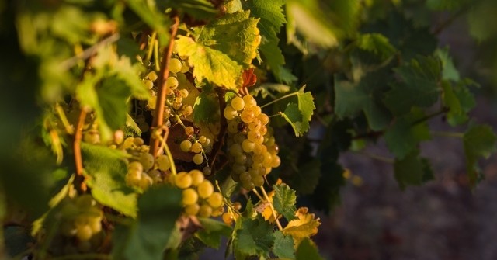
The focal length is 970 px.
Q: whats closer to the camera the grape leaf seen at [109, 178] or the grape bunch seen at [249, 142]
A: The grape leaf.
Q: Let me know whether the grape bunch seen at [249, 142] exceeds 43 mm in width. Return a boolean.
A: True
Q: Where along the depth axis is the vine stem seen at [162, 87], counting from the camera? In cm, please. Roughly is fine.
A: 116 cm.
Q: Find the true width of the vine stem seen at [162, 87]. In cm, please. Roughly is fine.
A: 1 cm.
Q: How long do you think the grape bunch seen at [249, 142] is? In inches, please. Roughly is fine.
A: 5 in.
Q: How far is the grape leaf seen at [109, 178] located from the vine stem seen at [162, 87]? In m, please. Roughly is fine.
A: 0.13 m.
